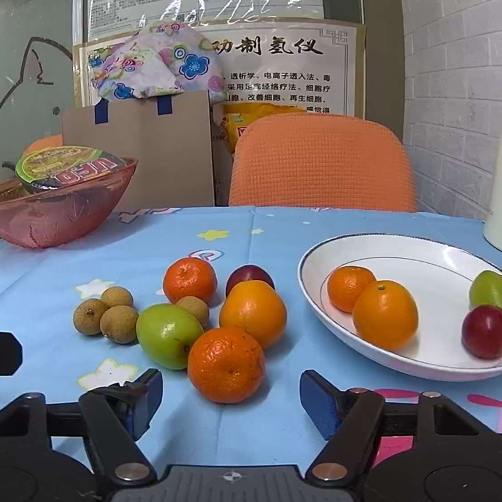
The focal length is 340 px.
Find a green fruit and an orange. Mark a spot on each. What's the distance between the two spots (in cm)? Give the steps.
Green fruit: at (168, 331), depth ~ 19.0 cm
Orange: at (225, 364), depth ~ 16.6 cm
Offset in the image plane ~ 3.6 cm
Depth offset = 19.0 - 16.6 = 2.4 cm
Total distance = sqrt(offset in the image plane**2 + depth offset**2) = sqrt(3.6**2 + 2.4**2) = 4.3 cm
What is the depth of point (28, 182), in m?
0.34
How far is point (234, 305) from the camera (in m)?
0.20
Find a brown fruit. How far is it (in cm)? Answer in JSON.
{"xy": [88, 315], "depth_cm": 22.3}
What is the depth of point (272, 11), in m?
0.75
